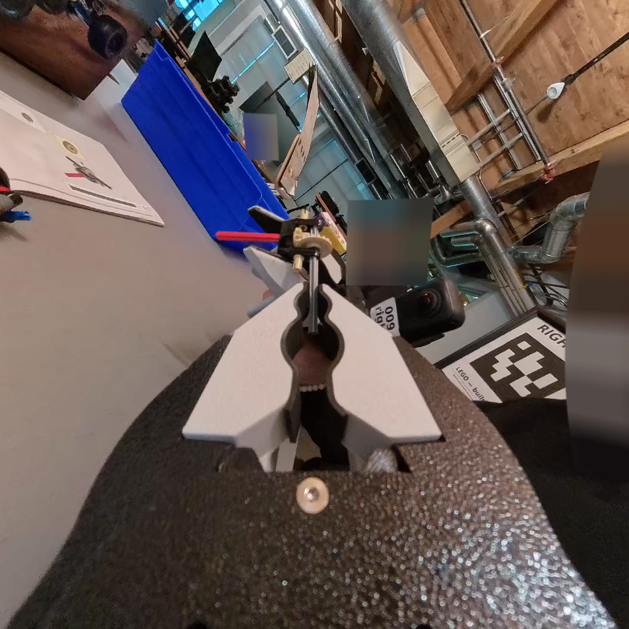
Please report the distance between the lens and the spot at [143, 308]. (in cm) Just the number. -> 20
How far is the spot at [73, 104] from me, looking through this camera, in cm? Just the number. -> 29
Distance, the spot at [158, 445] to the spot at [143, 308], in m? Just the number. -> 0.17
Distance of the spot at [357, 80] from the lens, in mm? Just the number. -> 4503
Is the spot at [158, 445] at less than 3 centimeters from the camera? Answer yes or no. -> No
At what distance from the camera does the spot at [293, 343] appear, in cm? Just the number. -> 10
